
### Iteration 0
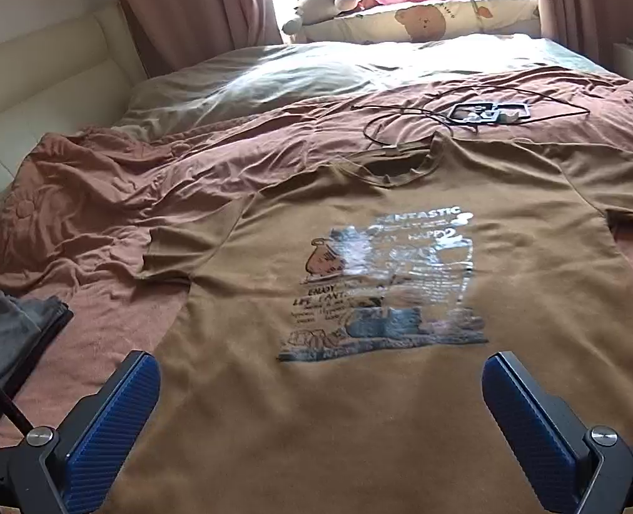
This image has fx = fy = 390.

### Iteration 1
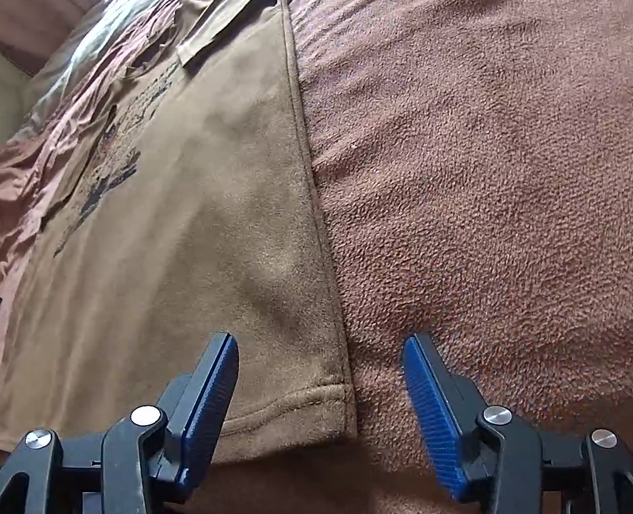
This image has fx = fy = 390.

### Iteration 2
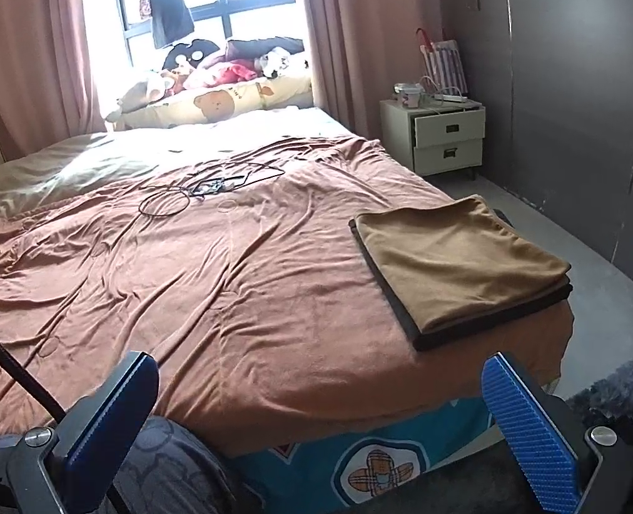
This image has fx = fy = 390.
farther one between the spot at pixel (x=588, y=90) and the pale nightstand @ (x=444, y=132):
pale nightstand @ (x=444, y=132)
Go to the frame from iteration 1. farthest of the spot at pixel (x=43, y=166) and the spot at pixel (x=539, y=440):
spot at pixel (x=43, y=166)
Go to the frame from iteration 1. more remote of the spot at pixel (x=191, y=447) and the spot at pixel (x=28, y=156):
spot at pixel (x=28, y=156)
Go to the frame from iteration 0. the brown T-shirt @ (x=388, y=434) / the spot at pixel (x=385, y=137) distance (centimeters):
50
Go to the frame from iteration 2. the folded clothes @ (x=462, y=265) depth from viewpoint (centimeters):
51
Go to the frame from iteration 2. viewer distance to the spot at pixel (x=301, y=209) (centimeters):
84
